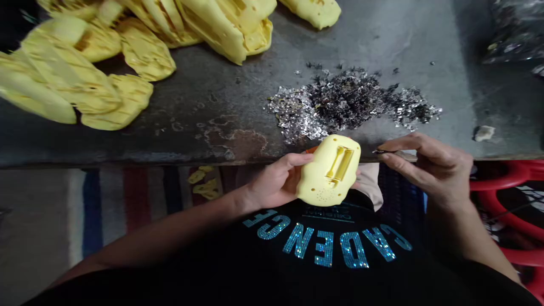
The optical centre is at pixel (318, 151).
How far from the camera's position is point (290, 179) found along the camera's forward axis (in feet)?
0.627

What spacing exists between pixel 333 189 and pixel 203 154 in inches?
8.70

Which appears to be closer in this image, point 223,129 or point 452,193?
point 452,193

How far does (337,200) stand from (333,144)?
0.299ft

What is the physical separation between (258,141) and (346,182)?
165 mm

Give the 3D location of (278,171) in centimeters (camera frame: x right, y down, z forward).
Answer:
(-4.6, 3.0, 15.6)

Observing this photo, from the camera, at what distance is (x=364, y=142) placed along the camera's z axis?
244mm

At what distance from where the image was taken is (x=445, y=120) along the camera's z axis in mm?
261

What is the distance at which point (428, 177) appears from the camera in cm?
15.5

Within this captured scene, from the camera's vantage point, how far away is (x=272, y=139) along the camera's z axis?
9.13 inches

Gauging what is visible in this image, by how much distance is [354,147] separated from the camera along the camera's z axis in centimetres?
17.8

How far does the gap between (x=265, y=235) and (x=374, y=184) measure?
0.317 meters

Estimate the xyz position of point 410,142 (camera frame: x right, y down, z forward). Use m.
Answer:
(0.099, -0.013, 0.148)

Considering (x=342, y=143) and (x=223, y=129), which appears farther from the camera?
(x=223, y=129)

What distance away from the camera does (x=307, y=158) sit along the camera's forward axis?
15.6 cm

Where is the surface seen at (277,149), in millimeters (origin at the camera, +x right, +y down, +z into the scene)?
(-70, -4, 231)

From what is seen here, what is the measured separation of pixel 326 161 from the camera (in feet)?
0.536

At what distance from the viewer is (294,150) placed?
0.766 ft

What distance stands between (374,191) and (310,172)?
0.304 meters

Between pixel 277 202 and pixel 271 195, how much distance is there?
0.020 metres
